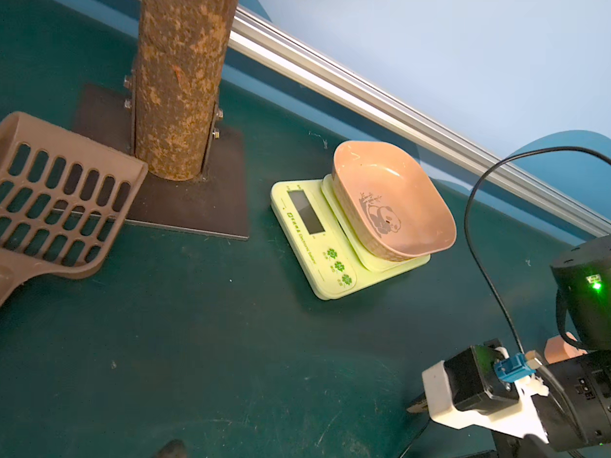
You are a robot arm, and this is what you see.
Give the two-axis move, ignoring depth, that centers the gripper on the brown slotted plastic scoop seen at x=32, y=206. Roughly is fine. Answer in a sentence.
Aiming the tool tip at the brown slotted plastic scoop seen at x=32, y=206 without moving forward requires 22cm to the left and 1cm up.

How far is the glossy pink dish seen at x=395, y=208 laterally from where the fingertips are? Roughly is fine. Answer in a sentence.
Laterally, the glossy pink dish seen at x=395, y=208 lies away from the gripper tips by 5cm to the right.

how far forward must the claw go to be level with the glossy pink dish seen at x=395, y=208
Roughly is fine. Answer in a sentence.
The approach depth from the fingertips to the glossy pink dish seen at x=395, y=208 is about 29cm.

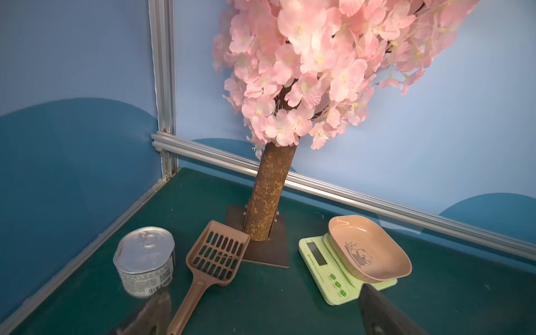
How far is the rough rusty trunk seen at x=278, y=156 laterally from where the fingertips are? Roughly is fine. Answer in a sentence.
Laterally, the rough rusty trunk seen at x=278, y=156 lies away from the gripper tips by 2cm to the right.

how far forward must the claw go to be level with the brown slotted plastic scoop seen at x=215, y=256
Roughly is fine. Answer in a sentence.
The approach depth from the fingertips to the brown slotted plastic scoop seen at x=215, y=256 is about 18cm.

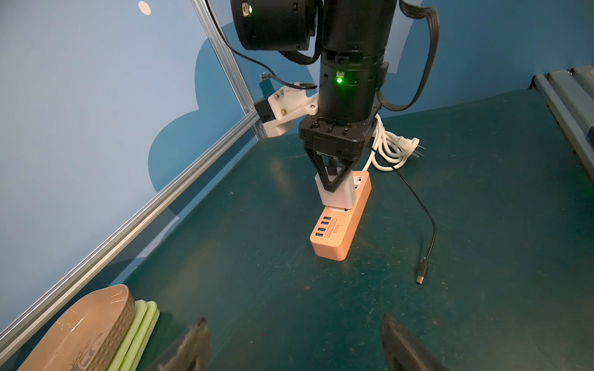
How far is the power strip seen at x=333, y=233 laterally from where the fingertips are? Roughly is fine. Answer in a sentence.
Laterally, the power strip seen at x=333, y=233 lies away from the gripper tips by 5cm to the right.

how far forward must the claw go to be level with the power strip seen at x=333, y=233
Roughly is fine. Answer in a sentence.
The approach depth from the fingertips to the power strip seen at x=333, y=233 is about 17cm.

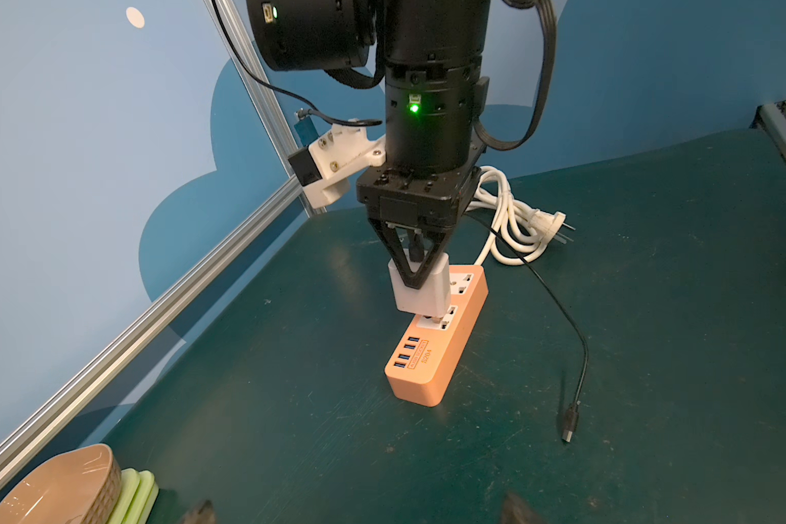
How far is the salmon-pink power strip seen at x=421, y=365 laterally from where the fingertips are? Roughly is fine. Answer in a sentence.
Laterally, the salmon-pink power strip seen at x=421, y=365 lies away from the gripper tips by 6cm to the right.

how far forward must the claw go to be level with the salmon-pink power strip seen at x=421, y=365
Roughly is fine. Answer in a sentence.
The approach depth from the fingertips to the salmon-pink power strip seen at x=421, y=365 is about 18cm.

